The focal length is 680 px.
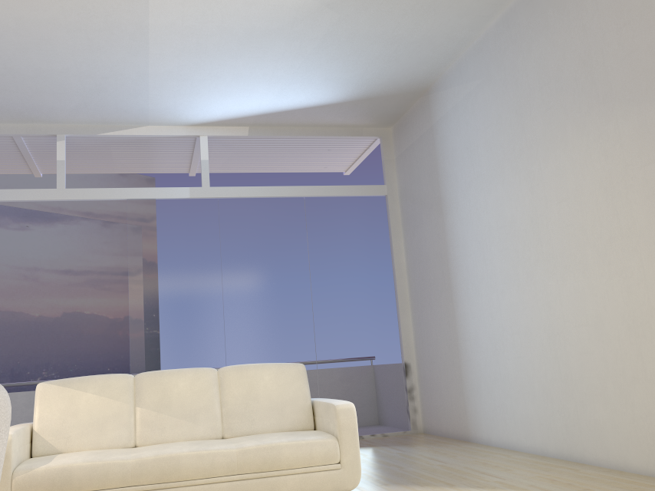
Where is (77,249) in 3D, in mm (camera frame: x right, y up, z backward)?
(-4801, -82, -12951)

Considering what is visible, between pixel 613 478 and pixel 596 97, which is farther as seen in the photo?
pixel 596 97

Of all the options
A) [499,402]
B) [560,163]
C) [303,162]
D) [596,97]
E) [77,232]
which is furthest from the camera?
[77,232]

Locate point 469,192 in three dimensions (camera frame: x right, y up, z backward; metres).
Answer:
(1.32, 0.49, -6.37)

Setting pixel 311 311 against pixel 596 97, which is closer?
pixel 596 97

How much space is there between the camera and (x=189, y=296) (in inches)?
288

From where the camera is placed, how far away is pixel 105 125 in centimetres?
741

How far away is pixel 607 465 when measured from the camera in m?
4.61

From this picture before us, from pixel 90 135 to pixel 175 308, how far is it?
2.12m

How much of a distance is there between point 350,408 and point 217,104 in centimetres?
396

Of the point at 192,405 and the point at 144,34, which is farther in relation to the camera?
the point at 144,34

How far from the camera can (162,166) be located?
8746 mm

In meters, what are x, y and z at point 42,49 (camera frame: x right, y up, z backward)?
(-2.40, 1.65, -5.62)

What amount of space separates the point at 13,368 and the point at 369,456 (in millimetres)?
7924

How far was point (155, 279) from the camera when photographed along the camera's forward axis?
7.27 meters

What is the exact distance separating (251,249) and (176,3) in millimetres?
3146

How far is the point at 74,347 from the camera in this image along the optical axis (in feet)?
41.2

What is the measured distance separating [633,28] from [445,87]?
2.67 metres

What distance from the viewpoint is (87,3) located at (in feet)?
16.4

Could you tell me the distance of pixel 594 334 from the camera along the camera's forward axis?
15.4 feet

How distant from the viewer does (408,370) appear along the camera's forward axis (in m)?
7.75

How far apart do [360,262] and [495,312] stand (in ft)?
7.32

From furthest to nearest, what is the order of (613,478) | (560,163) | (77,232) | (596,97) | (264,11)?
(77,232), (264,11), (560,163), (596,97), (613,478)
